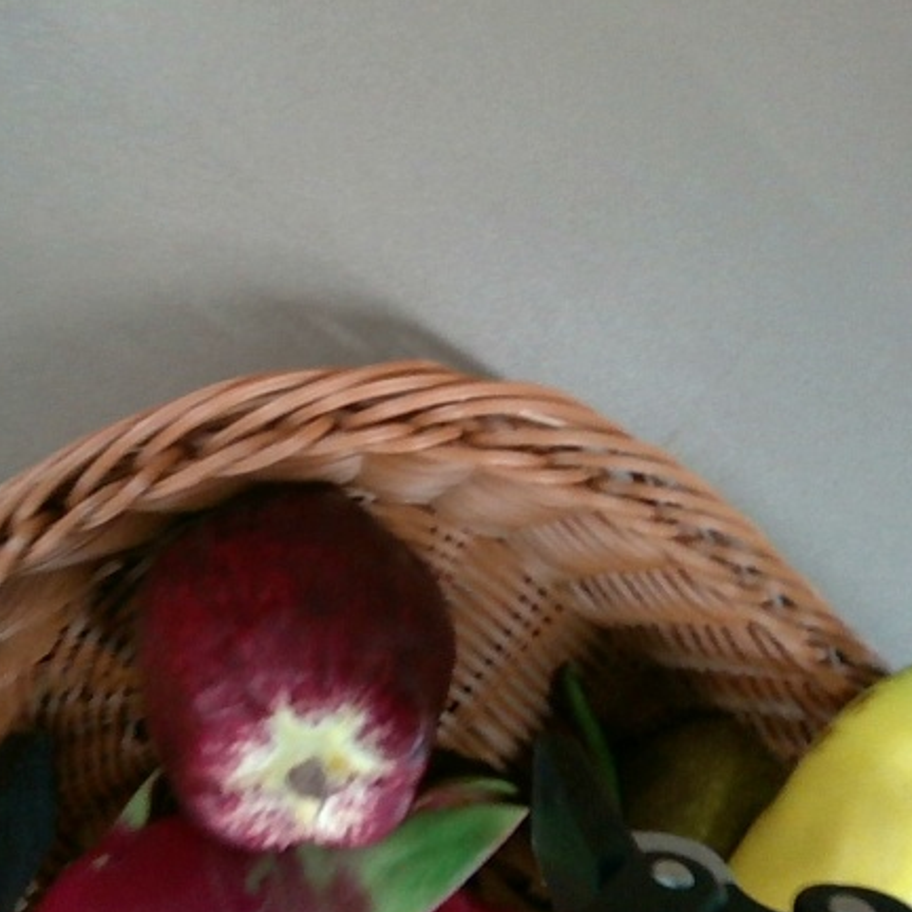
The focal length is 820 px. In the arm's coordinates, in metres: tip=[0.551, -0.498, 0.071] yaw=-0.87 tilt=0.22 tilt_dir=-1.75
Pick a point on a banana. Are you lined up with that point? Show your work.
Banana: at (894, 807)
Going straight down, the gripper lands at: (293, 782)
Gap right in the image ≈ 0.121 m
Gap up in the image ≈ -0.008 m
Image right, in the arm's axes = (cos(yaw), sin(yaw)) = (cos(-0.87), sin(-0.87)) = (0.645, -0.764)
Image up, in the arm's axes = (-sin(yaw), cos(yaw)) = (0.764, 0.645)
Move = gap right × image right + gap up × image up = 0.121 × (0.645, -0.764) + (-0.008) × (0.764, 0.645) = (0.072, -0.098) m
Goal = tip + move = (0.551, -0.498) + (0.072, -0.098) = (0.623, -0.596) m
Distance to move = √(0.072² + (-0.098)²) = 0.122 m
Lined up (within 0.02 m)? 0.122 ≥ 0.02, so no
